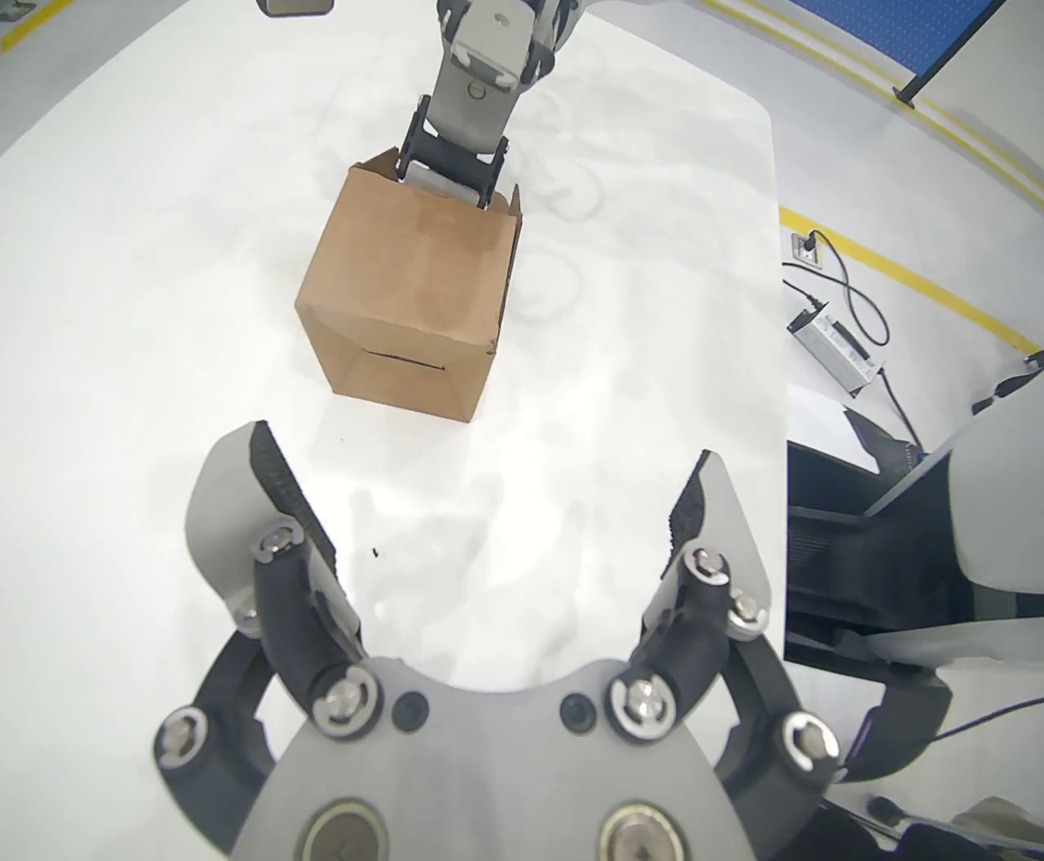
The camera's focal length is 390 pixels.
(1) Would a 6 centimeters slot accommodate the power brick at (833, 351) widthwise?
Solution: no
(2) The power brick at (833, 351), length end to end (cm)? A rough figure will do.
Solution: 29 centimeters
(3) Compute the depth of the power brick at (833, 351) in camera coordinates. I need it in cm. A rough figure will do.
Solution: 114 centimeters
